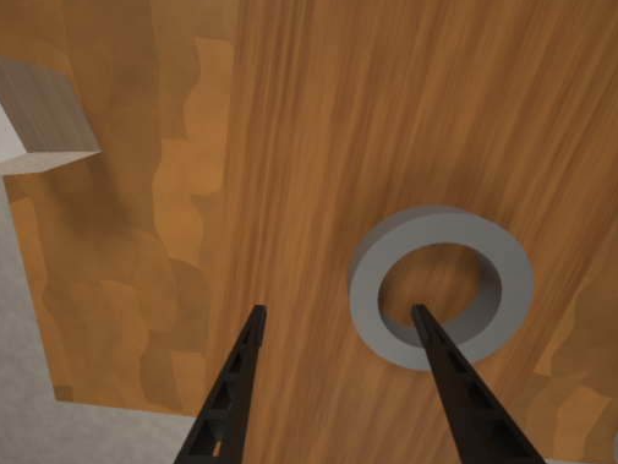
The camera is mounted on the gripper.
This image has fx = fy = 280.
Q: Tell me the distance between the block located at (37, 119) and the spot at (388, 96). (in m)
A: approximately 0.194 meters
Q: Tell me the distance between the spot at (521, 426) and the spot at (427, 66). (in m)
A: approximately 0.289 meters
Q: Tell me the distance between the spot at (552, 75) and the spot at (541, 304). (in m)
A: approximately 0.149 meters
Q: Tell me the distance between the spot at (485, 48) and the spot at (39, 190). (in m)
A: approximately 0.300 meters
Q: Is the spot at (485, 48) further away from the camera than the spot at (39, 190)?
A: nope
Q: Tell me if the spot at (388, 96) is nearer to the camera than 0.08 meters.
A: nope
